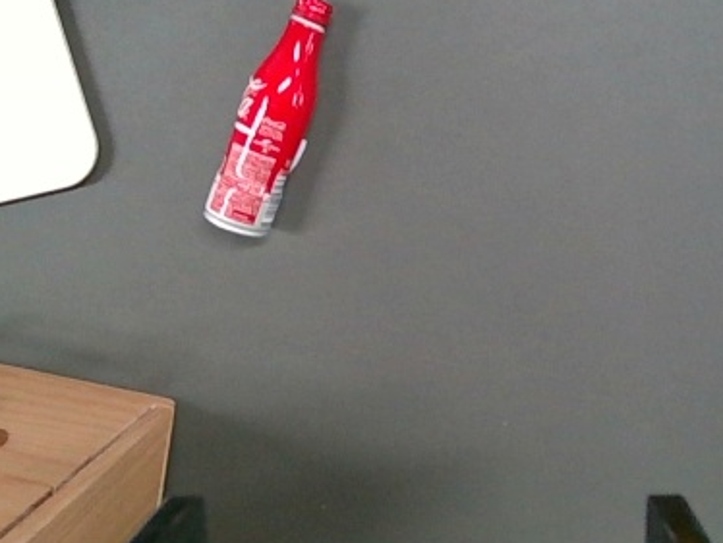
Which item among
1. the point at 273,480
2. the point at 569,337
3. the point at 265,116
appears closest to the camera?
the point at 265,116

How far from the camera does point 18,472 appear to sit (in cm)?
52.7

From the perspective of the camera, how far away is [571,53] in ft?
1.885

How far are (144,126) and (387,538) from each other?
411 mm

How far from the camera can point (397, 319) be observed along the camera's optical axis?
634mm

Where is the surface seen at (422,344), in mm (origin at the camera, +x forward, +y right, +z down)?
(636, 53, 62)

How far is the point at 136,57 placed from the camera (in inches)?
24.51

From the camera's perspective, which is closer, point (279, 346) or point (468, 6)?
point (468, 6)

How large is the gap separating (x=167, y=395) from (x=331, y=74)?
1.013 feet

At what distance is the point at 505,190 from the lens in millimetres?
602

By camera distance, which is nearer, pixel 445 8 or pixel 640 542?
pixel 445 8

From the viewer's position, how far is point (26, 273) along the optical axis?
0.668 metres

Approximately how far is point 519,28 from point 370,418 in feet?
1.148

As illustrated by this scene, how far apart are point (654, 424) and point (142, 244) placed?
1.517 feet

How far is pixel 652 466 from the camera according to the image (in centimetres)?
62.9

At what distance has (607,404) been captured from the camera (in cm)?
62.4

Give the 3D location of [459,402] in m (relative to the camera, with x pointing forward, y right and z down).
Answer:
(0.641, 0.085, 0.113)

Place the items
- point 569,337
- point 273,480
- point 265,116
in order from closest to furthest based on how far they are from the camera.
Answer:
point 265,116
point 569,337
point 273,480

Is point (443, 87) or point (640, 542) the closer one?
point (443, 87)

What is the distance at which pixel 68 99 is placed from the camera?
0.633m

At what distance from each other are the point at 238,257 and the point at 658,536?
1.779 ft

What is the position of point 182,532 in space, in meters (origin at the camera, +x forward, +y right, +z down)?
(0.135, -0.031, 0.045)

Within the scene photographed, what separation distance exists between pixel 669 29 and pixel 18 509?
0.568 meters
